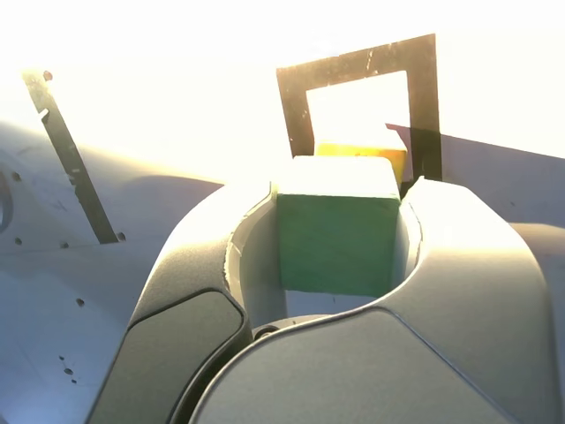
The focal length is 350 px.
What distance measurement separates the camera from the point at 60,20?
0.765ft

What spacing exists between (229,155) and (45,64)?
0.150 meters

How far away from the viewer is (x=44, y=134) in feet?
0.895

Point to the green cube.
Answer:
(336,230)

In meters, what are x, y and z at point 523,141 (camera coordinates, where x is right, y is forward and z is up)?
(0.149, 0.209, 0.043)

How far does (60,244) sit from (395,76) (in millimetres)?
317

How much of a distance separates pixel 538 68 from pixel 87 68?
11.34 inches

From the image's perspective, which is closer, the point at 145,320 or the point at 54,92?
the point at 145,320

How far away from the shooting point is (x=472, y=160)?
0.718 ft

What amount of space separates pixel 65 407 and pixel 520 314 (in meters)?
0.542

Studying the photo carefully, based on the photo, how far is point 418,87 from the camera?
0.208m

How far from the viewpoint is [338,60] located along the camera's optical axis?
0.210 meters

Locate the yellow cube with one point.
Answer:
(362, 153)

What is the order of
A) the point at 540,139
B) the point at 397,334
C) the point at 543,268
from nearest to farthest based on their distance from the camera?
the point at 397,334 < the point at 540,139 < the point at 543,268

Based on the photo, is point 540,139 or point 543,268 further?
point 543,268

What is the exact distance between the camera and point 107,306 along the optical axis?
0.340 metres

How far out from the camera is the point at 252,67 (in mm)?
222

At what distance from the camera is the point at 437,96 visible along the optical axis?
0.208 m

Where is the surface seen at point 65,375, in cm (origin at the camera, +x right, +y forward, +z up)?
(-25.4, 40.6, -19.4)
